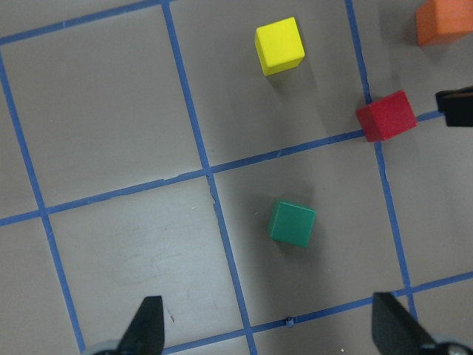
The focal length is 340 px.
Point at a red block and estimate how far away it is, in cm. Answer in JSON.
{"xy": [389, 116], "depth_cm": 42.8}
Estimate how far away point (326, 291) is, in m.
0.493
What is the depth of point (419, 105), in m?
0.477
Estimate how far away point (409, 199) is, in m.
0.486
